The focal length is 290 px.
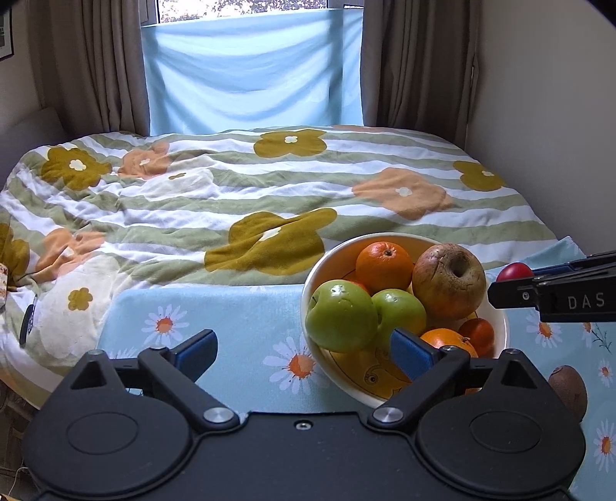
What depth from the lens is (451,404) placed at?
0.198 feet

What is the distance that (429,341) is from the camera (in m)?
0.19

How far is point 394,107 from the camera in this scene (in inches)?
47.44

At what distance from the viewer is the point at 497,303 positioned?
158 mm

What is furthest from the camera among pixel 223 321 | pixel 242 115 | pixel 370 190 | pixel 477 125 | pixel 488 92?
pixel 242 115

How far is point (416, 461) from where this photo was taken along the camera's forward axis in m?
0.04

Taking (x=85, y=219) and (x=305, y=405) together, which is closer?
(x=305, y=405)

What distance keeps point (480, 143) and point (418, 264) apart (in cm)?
127.3

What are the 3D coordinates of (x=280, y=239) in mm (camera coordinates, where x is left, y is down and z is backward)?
(48, -57, -600)

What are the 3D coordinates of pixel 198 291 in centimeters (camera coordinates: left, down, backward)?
(11.4, 2.7, -29.9)

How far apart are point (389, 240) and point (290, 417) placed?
268 mm

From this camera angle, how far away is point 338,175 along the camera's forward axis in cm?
83.2

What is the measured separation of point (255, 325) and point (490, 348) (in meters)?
0.22

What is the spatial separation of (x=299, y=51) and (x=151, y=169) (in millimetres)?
901

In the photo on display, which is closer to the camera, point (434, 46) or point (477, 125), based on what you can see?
point (434, 46)

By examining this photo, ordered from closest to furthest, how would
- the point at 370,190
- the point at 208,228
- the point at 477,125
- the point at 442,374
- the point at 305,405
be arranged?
the point at 442,374
the point at 305,405
the point at 208,228
the point at 370,190
the point at 477,125

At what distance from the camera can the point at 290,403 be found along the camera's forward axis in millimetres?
214

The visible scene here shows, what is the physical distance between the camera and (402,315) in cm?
21.1

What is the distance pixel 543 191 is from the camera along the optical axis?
0.76 metres

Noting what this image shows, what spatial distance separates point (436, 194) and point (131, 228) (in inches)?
34.31

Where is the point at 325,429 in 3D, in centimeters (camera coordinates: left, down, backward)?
(-0.5, 3.7, -5.8)

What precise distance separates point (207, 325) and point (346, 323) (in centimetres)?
14.5

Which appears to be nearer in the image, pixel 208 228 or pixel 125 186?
pixel 208 228
